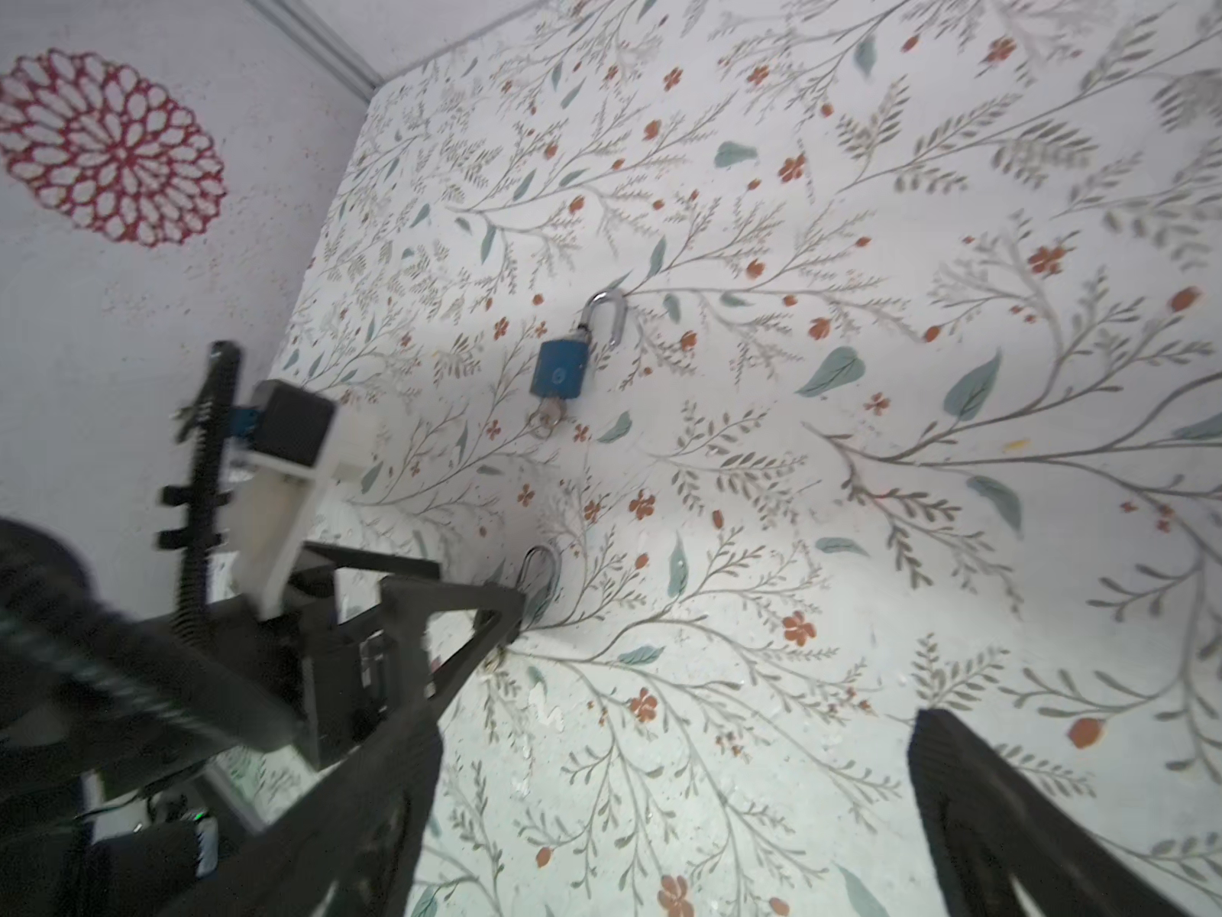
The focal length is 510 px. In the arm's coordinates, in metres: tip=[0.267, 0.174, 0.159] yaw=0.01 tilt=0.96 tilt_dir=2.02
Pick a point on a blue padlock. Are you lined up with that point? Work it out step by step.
Blue padlock: at (562, 361)
Where the gripper would land if it went straight down: (855, 692)
Gap right in the picture ≈ -0.158 m
Gap up in the picture ≈ 0.181 m
Picture right, in the arm's axes = (cos(yaw), sin(yaw)) = (cos(0.01), sin(0.01)) = (1.000, 0.010)
Picture up, in the arm's axes = (-sin(yaw), cos(yaw)) = (-0.010, 1.000)
Move = gap right × picture right + gap up × picture up = -0.158 × (1.000, 0.010) + 0.181 × (-0.010, 1.000) = (-0.160, 0.179) m
Goal = tip + move = (0.267, 0.174) + (-0.160, 0.179) = (0.107, 0.353) m
Length of the move = √((-0.160)² + 0.179²) = 0.240 m
Lined up (within 0.02 m)? 0.240 ≥ 0.02, so no
